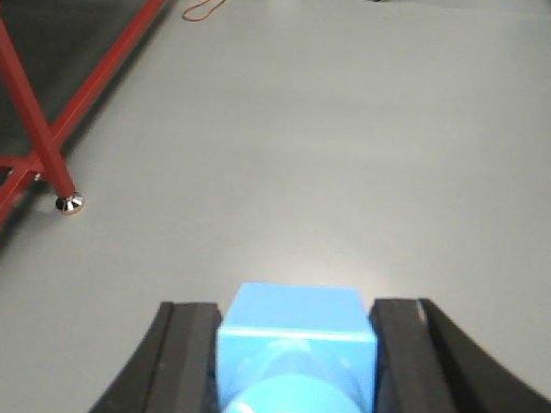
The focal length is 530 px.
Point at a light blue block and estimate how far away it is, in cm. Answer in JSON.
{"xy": [294, 342], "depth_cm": 10.5}
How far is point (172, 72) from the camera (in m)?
2.095
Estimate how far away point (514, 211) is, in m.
1.611
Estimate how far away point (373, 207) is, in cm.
161.8
